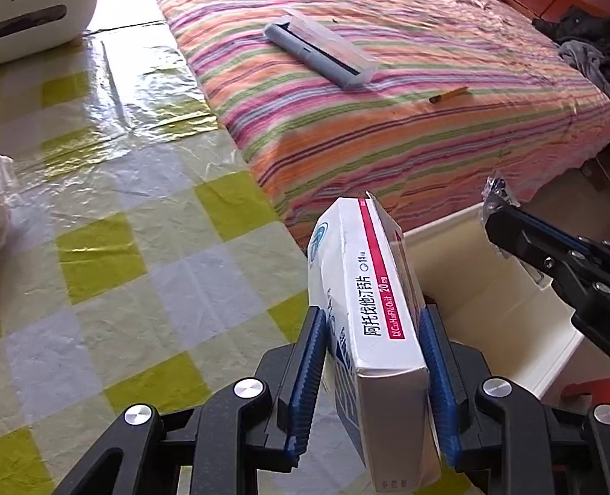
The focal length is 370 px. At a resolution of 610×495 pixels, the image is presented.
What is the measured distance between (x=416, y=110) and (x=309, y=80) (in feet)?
0.456

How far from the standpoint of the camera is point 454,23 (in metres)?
0.780

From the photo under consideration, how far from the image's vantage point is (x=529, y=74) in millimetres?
718

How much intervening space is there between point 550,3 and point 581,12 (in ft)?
0.760

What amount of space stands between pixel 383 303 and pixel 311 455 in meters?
0.124

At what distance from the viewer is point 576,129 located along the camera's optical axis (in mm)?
785

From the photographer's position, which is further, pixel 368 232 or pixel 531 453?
pixel 368 232

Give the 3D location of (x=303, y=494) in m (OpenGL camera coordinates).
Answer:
(-0.007, -0.132, -0.167)

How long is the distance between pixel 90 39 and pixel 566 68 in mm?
1470

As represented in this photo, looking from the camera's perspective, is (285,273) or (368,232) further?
(285,273)

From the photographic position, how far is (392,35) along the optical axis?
1.799ft

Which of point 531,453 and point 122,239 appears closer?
point 531,453

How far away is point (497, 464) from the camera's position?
0.060m

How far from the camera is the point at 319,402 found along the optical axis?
0.200 m

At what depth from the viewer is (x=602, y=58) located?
40.00 inches

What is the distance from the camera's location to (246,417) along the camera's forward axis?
76mm

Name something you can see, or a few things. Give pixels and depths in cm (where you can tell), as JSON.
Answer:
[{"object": "white desk organizer", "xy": [28, 1]}, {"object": "striped bed", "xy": [368, 46]}, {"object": "white bin", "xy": [495, 299], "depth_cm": 36.4}, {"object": "pencil", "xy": [449, 95], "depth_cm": 46.3}, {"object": "grey case", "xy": [320, 46], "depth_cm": 40.8}]

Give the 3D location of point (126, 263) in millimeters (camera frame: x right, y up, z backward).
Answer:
(-118, -11, -224)
